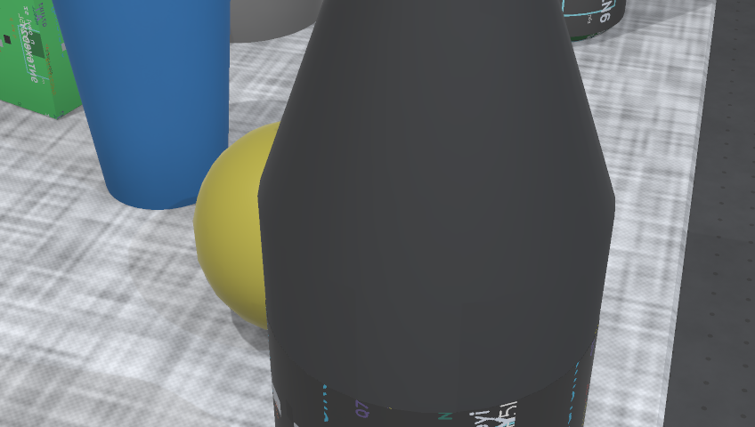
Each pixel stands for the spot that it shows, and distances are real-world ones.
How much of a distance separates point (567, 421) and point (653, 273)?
0.685 ft

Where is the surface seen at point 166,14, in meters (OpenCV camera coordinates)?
(-0.072, -0.067, 0.368)

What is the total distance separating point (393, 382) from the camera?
0.558 feet

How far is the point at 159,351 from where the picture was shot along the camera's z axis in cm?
35.4

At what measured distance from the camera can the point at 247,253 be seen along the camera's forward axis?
12.68 inches

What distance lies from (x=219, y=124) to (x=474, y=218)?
10.64 inches

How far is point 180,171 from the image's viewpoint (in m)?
0.411

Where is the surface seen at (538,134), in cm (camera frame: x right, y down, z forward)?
(2.3, -1.1, 15.7)

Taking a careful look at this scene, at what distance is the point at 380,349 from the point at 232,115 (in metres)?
0.326

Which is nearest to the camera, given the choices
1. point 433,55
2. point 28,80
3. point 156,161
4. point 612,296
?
point 433,55

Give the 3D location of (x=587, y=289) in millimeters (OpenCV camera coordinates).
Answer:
(33, 12, 173)

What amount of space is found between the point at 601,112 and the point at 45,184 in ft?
0.783

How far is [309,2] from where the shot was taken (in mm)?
547

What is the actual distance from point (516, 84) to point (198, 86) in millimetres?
256

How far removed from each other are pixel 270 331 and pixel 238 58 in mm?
351

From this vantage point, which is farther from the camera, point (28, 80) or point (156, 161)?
point (28, 80)

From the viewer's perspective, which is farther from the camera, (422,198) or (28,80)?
(28,80)

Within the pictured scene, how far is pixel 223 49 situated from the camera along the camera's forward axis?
1.308 feet

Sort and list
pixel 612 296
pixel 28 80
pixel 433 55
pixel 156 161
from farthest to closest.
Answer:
pixel 28 80, pixel 156 161, pixel 612 296, pixel 433 55

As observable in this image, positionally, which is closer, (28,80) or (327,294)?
(327,294)

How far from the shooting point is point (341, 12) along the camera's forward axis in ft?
0.514

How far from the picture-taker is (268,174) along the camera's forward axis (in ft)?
0.581

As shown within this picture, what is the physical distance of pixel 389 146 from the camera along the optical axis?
0.155 metres
